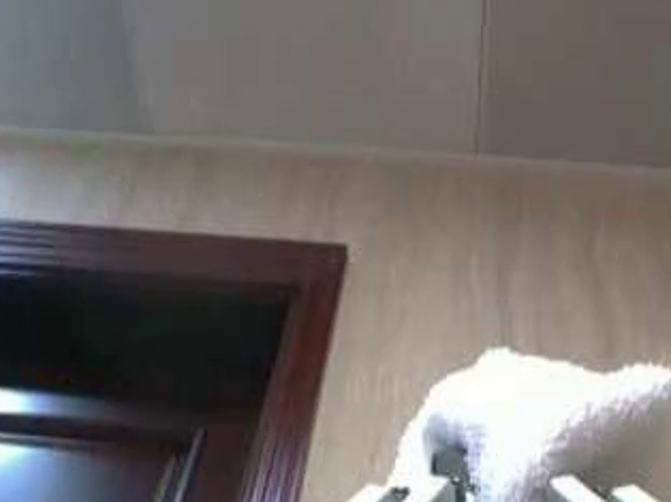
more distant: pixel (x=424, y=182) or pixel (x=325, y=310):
pixel (x=424, y=182)
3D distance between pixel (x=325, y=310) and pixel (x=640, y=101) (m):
0.65
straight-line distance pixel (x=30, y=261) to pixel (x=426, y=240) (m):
0.66
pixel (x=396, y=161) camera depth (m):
1.38
